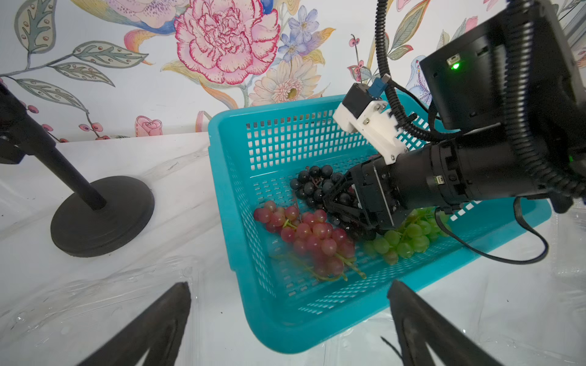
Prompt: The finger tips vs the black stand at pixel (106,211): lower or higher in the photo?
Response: lower

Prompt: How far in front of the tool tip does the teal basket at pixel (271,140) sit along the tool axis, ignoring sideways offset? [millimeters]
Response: 239mm

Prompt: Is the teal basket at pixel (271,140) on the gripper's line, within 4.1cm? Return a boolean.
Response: true

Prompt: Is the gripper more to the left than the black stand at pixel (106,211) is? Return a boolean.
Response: false

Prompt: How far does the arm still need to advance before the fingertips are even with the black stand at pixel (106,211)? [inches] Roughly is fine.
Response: 6in

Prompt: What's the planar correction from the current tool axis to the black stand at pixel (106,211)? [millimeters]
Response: 237mm to the left, 67mm down

